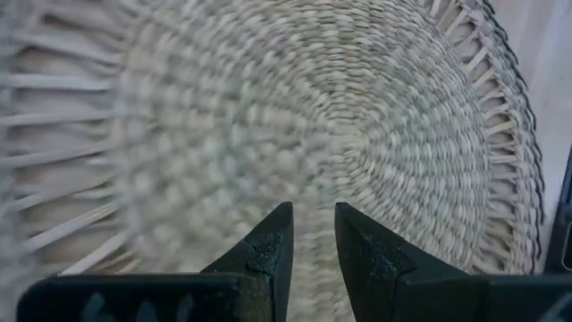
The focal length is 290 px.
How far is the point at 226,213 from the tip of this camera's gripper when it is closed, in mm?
55

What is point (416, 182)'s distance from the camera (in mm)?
190

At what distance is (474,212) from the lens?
20.9cm

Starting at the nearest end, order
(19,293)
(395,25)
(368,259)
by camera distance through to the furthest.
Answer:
(368,259)
(19,293)
(395,25)

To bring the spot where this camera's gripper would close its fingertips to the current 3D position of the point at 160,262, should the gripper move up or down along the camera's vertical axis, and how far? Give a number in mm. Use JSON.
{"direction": "down", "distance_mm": 26}

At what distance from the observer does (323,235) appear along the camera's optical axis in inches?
6.45

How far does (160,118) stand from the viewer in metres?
0.139

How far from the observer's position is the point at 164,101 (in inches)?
5.52

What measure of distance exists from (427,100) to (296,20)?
0.106 m

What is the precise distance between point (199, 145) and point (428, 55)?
6.73 inches

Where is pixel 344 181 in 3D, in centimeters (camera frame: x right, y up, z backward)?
(3.3, -1.0, -17.2)

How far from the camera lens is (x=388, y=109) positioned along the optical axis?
7.41 inches

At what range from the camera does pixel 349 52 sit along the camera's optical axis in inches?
7.13

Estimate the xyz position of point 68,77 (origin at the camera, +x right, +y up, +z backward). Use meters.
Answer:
(-0.096, 0.038, -0.125)

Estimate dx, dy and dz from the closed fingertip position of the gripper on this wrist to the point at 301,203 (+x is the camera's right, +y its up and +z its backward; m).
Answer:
(-0.003, -0.003, -0.051)

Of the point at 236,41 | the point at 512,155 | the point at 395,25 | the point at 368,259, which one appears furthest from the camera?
the point at 512,155

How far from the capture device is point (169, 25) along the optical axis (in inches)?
5.67

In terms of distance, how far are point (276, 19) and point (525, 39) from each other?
9.41 inches

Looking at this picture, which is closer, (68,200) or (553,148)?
(68,200)

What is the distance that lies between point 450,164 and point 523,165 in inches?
3.46

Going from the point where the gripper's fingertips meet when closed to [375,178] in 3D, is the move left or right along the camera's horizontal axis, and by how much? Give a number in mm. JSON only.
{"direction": "right", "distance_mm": 44}

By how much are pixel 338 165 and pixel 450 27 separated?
0.148 m

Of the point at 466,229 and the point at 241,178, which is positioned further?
the point at 466,229

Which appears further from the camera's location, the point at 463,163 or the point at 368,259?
the point at 463,163

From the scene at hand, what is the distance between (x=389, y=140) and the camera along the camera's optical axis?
186mm

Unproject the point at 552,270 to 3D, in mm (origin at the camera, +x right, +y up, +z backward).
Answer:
(214, -86, -232)

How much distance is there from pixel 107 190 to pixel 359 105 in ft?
0.473
